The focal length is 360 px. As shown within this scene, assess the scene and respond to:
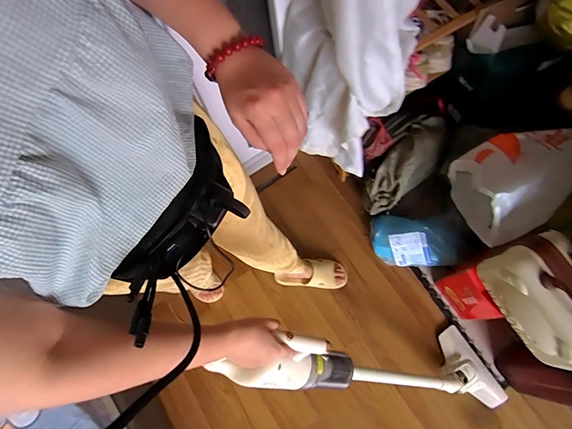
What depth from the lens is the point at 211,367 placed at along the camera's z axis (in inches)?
24.32

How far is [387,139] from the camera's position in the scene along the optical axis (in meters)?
1.158

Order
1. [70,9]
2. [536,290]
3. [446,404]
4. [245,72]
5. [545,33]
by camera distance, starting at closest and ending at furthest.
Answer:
[70,9] → [245,72] → [536,290] → [545,33] → [446,404]

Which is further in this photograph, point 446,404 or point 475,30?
point 446,404

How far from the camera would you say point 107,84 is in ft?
0.909

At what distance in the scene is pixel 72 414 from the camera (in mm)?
851

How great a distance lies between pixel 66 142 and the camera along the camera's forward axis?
278mm

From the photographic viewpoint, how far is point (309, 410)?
118.3cm

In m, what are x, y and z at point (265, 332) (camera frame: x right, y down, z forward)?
(-0.031, 0.179, 0.552)

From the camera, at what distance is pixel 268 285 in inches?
51.98

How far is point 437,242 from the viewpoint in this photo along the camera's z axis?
1173 mm

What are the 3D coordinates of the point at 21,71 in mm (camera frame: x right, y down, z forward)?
(-165, -90, 232)

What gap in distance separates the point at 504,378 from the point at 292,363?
2.942 ft

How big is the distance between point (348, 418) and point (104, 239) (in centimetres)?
109.8

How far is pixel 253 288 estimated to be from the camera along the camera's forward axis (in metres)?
1.317

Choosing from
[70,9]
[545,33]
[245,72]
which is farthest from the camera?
[545,33]

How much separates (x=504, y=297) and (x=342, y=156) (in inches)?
23.58

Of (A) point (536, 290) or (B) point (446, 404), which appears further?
(B) point (446, 404)

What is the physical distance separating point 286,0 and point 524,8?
0.623 metres

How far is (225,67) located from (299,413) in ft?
3.776

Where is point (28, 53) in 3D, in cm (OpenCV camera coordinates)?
(-16.0, -10.0, 23.0)

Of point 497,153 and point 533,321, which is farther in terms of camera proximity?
point 497,153

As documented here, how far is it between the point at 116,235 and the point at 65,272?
0.054 meters
